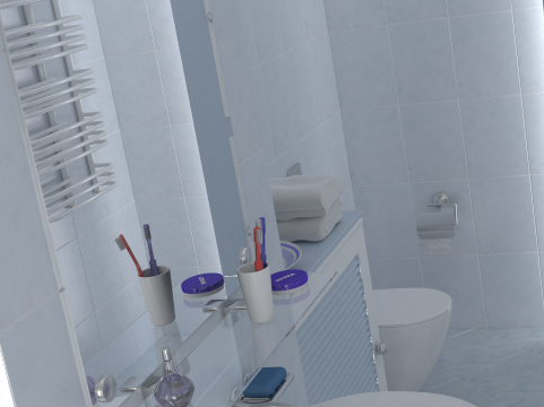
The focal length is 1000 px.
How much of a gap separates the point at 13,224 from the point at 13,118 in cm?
14

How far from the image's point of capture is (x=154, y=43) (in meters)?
1.68

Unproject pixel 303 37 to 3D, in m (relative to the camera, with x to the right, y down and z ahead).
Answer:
(0.12, -0.63, 3.81)

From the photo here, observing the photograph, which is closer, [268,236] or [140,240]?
[140,240]

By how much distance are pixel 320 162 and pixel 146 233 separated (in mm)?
2324

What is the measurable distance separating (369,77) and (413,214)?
607 millimetres

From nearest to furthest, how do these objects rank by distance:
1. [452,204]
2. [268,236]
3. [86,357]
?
[86,357], [268,236], [452,204]

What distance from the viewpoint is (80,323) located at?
145 centimetres

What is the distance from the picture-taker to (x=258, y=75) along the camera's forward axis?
3.39 m

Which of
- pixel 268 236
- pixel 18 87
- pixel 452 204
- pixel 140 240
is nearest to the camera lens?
pixel 18 87

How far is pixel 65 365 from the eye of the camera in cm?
142

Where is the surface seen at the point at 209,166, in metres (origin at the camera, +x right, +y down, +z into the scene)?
(-0.11, -0.07, 1.85)

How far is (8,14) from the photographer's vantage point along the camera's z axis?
1332 millimetres

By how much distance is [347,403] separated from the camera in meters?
2.00

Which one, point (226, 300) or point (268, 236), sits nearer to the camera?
point (226, 300)

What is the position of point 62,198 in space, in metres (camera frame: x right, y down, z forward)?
(-0.29, -0.01, 1.42)

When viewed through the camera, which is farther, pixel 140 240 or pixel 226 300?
pixel 226 300

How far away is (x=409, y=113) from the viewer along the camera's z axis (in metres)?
4.07

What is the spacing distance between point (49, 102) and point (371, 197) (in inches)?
115

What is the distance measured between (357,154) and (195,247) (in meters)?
2.49

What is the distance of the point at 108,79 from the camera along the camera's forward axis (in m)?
1.55

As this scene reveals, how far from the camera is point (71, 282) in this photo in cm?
143

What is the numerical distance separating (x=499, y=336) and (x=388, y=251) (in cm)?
59
